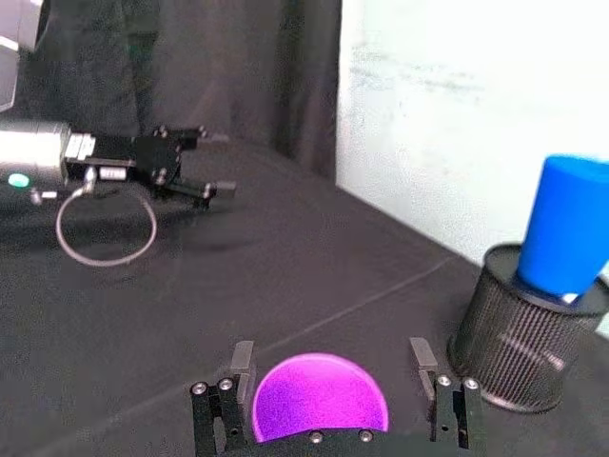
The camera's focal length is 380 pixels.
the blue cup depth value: 23.2 cm
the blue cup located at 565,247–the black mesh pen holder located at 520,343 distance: 7.2 cm
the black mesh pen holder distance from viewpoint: 25.3 cm
